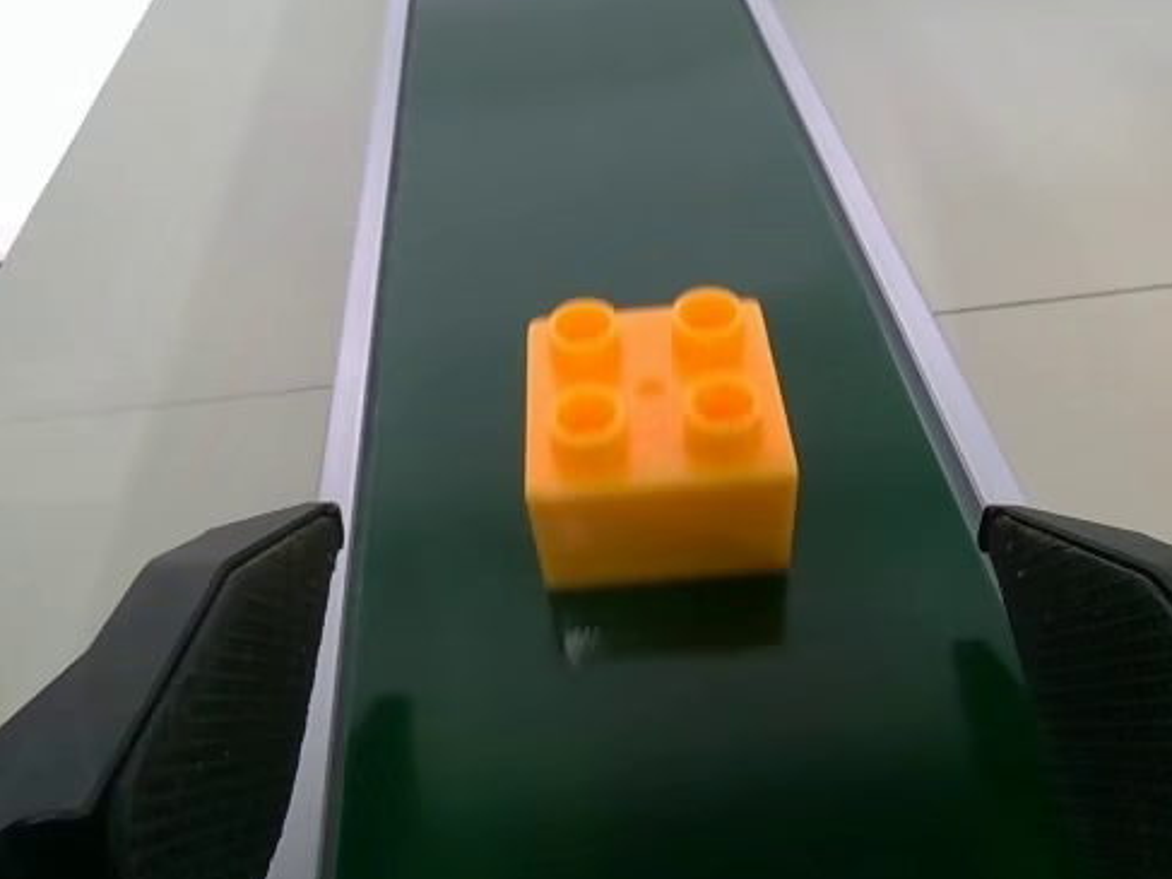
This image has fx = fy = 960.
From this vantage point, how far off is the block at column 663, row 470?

~10.0 cm

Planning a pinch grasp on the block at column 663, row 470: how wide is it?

~2.8 cm

